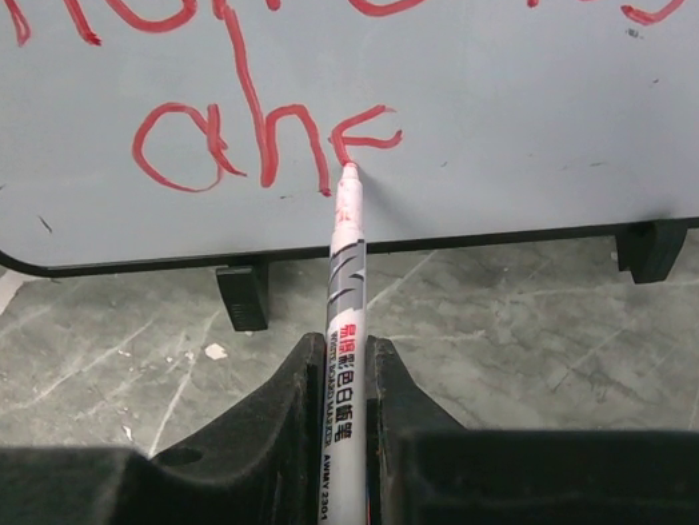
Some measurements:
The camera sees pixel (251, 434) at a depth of 3 inches.
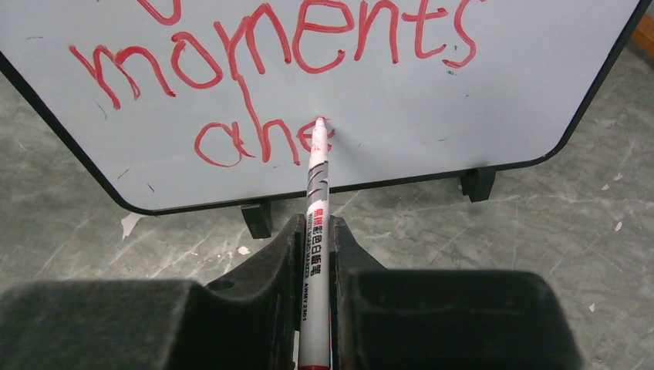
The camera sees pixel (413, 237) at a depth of 10 inches.
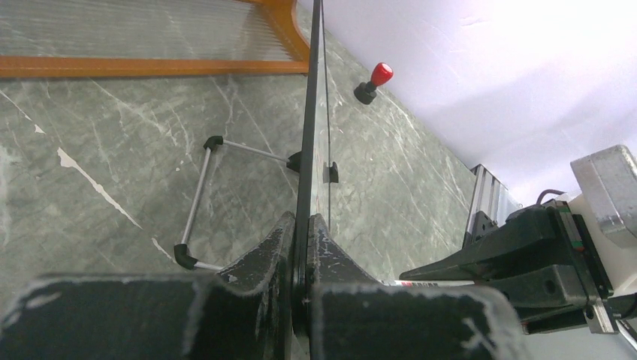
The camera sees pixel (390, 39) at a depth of 29 inches.
